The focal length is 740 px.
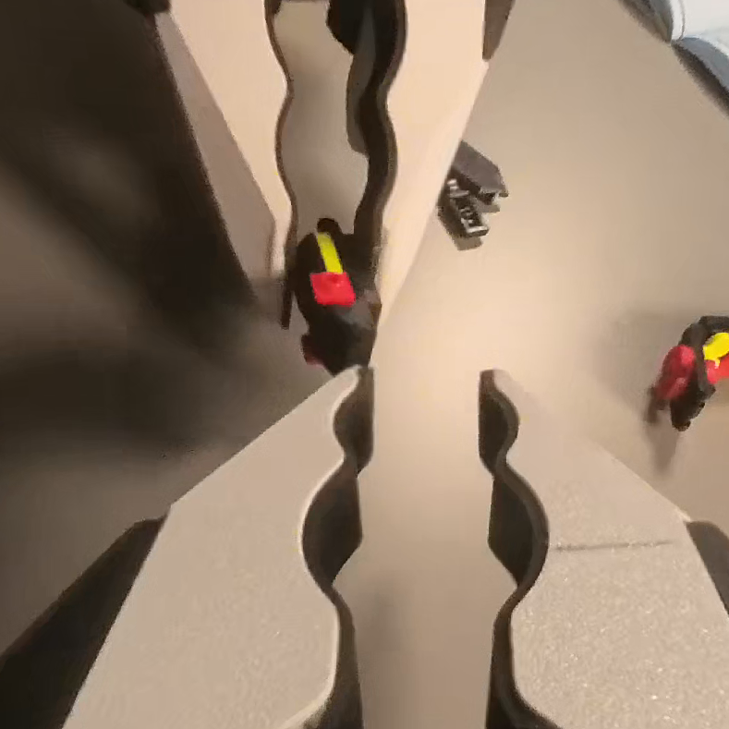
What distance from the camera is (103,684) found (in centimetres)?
7.4

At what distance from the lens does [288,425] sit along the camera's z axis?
0.380 feet

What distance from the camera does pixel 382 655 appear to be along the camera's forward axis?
0.16m

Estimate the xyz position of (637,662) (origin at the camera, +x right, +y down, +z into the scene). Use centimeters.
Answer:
(2.8, 3.1, 7.1)

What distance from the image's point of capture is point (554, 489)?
0.10 metres

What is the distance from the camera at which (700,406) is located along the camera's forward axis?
0.20 m

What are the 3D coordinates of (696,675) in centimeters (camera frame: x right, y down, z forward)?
(3.3, 3.1, 6.9)

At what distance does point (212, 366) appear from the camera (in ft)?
0.63

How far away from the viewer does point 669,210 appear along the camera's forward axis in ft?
0.87

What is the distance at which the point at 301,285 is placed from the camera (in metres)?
0.17

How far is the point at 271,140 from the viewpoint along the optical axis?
0.16m

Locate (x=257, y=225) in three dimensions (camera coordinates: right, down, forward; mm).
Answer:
(-22, -28, 164)
